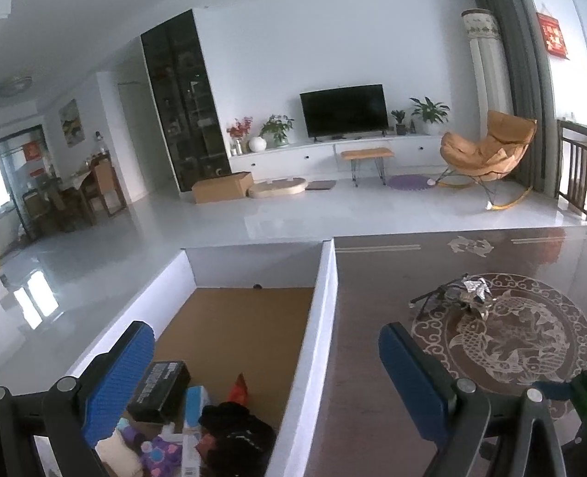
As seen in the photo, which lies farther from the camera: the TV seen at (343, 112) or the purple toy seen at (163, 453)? the TV
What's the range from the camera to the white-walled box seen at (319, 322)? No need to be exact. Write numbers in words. thirty-three centimetres
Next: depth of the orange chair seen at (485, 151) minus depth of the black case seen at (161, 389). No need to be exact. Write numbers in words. one hundred forty-seven centimetres
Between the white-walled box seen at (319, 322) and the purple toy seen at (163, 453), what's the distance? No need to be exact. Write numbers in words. twenty-five centimetres
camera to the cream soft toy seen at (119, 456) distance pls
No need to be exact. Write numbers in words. twenty-two centimetres
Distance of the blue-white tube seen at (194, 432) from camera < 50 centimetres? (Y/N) Y
